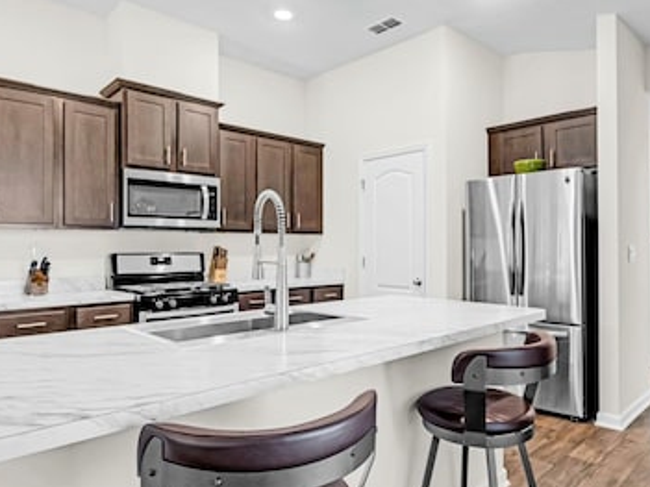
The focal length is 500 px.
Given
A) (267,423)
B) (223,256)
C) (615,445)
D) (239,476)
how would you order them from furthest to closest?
(223,256)
(615,445)
(267,423)
(239,476)

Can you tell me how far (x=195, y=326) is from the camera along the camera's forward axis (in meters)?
1.89

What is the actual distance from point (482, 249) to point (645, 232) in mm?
1310

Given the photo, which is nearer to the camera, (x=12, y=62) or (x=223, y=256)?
(x=12, y=62)

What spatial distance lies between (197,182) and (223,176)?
1.28 feet

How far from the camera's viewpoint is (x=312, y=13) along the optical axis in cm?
374

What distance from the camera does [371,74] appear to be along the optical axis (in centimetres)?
455

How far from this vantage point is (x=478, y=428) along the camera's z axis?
5.28ft

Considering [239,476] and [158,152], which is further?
[158,152]

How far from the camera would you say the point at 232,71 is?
15.8ft

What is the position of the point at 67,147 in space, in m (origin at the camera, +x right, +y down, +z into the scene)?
(-1.74, -0.66, 3.56)

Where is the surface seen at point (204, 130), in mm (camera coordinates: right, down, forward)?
(-949, -906, 4100)

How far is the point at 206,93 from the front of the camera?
4238 mm

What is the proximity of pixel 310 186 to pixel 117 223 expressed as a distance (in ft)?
6.09

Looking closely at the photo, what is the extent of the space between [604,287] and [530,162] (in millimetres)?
1067

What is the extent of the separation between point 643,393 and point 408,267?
2.05 metres

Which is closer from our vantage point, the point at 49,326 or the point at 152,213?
the point at 49,326

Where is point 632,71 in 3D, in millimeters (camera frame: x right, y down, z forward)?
(2277, -1273, 3526)

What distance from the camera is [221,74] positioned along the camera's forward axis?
4.75 m

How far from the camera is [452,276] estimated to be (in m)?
3.95

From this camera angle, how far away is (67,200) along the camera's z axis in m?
3.57

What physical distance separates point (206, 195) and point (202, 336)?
94.9 inches

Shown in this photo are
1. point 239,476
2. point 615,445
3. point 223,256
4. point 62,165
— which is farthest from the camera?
point 223,256
